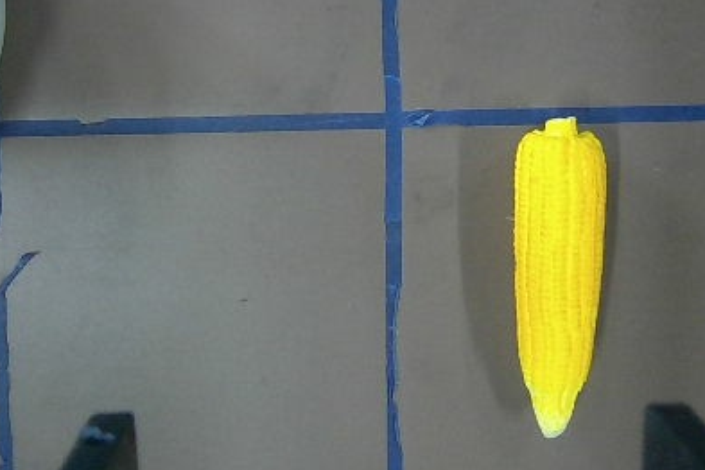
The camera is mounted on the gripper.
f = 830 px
the corn at (x=560, y=162) L-R distance from jaws: right: 0.116 metres
forward gap from the jaw tips along the approach axis to the corn at (x=560, y=162): 0.303 metres
